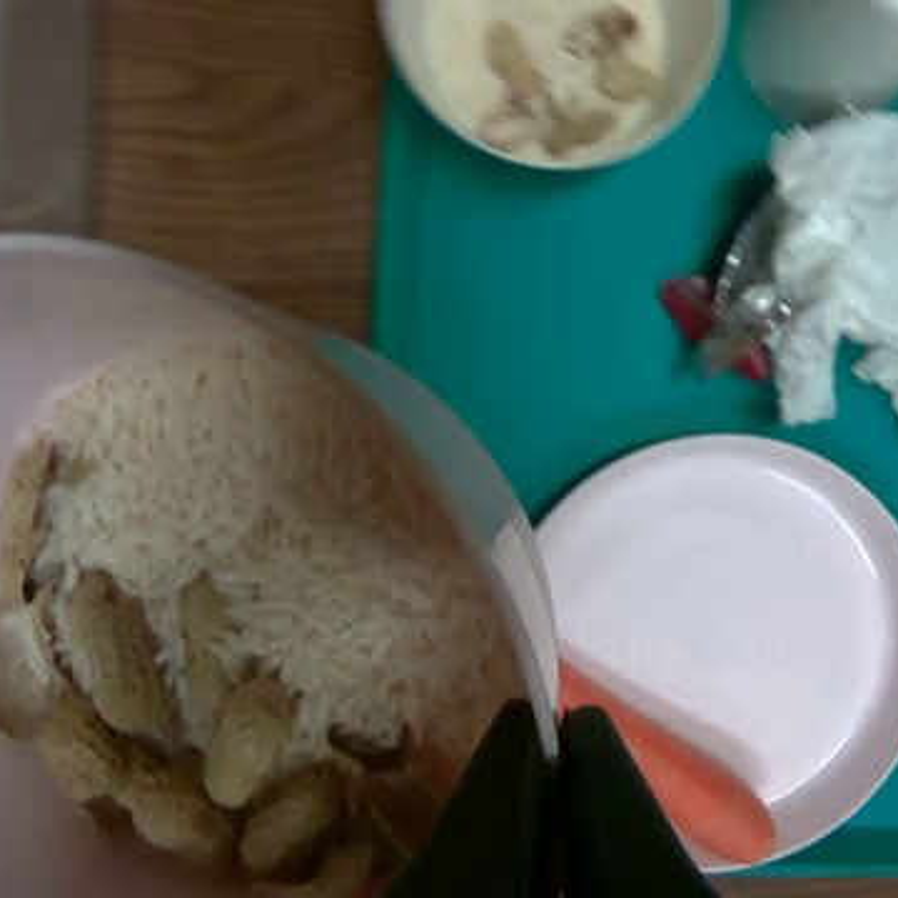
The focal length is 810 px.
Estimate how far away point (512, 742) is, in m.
0.080
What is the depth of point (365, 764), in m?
0.136
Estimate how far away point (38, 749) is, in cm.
13.8
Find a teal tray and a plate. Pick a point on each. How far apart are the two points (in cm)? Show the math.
Teal tray: at (527, 260), depth ≈ 33.2 cm
Plate: at (732, 562), depth ≈ 34.8 cm
Offset in the image plane ≈ 15.3 cm
Depth offset = 34.8 − 33.2 = 1.6 cm
Total distance = √(offset in the image plane² + depth offset²) = √(15.3² + 1.6²) = 15.4 cm
